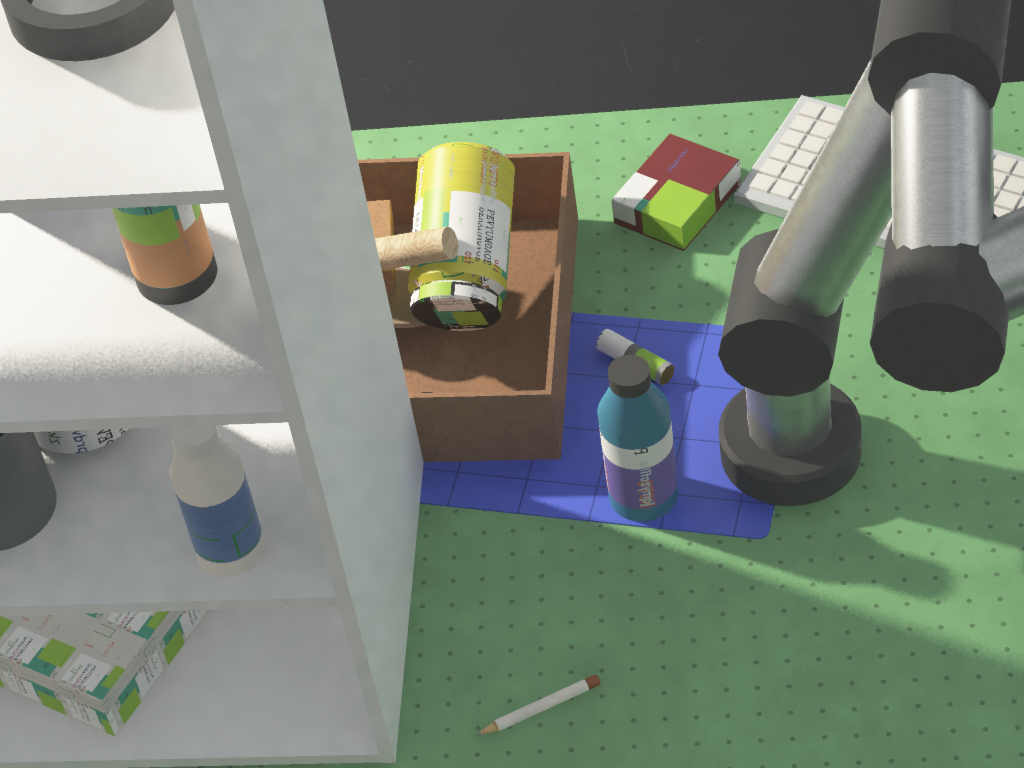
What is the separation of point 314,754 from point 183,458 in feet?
0.96

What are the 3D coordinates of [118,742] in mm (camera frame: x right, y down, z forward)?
(-278, 254, 1819)

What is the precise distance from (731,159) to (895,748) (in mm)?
570

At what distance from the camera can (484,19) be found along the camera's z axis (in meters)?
3.51

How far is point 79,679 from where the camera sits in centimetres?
180.3

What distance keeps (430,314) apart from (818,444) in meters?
0.32

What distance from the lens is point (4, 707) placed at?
6.071ft

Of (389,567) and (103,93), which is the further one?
(389,567)

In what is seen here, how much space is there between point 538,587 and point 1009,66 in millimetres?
1674

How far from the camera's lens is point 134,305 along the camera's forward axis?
1.59 meters

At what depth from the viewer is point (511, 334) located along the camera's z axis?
204.7 centimetres

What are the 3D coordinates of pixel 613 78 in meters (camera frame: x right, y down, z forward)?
(0.134, -0.404, 3.402)

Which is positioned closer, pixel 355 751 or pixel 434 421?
pixel 355 751

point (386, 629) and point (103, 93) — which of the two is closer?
point (103, 93)

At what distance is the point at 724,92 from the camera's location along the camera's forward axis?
3.36m

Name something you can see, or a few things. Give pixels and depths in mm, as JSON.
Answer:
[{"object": "pen", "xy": [542, 704], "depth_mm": 1803}, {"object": "box", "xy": [676, 191], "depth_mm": 2099}]

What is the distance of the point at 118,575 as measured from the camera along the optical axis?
1684mm

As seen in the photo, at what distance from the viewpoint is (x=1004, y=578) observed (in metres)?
1.84
